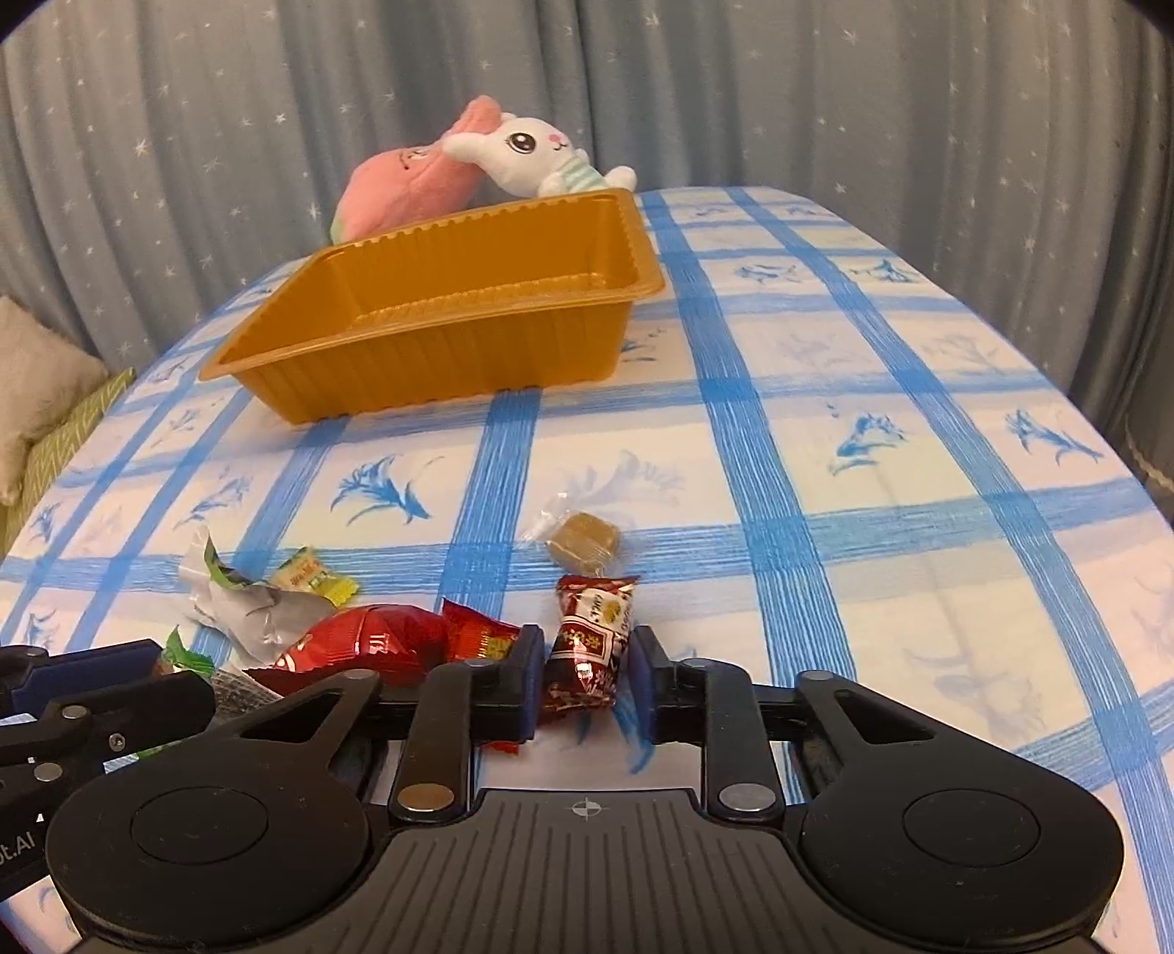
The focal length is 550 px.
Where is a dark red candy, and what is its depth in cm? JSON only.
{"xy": [591, 646], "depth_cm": 13.6}
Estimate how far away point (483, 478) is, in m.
0.246
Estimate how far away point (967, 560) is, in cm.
17.2
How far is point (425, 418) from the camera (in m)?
0.292
